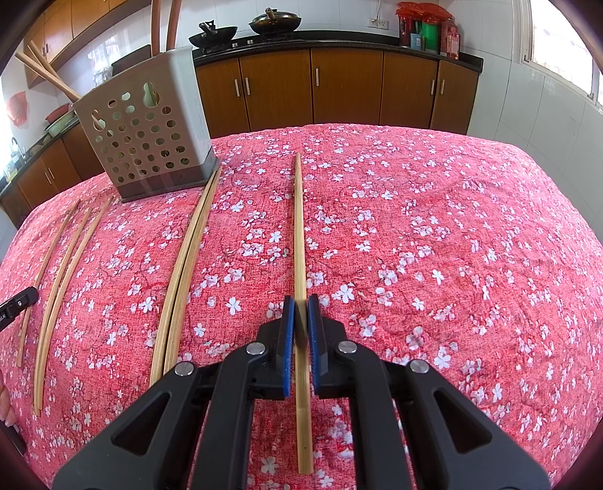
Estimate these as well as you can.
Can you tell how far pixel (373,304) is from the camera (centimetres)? It's 12.7 centimetres away.
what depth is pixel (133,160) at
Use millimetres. Looks like 185 millimetres.
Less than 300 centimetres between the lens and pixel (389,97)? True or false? True.
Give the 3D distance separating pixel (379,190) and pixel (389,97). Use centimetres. It comes to 134.9 centimetres.
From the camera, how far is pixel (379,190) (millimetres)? 199 millimetres from the camera.
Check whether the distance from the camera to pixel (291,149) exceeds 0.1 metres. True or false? True.
